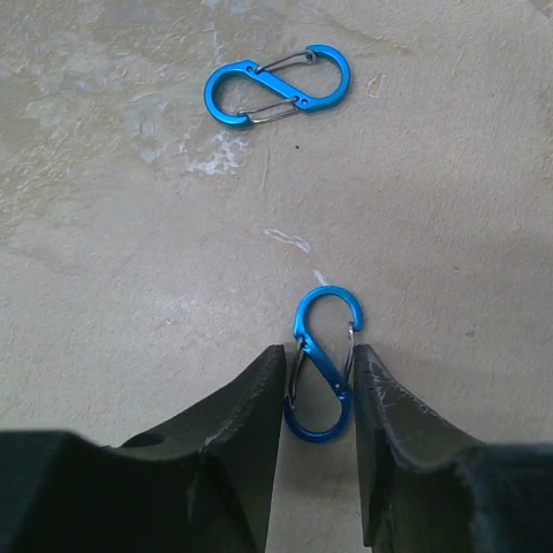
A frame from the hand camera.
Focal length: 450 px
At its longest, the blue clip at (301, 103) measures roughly 5.1 centimeters.
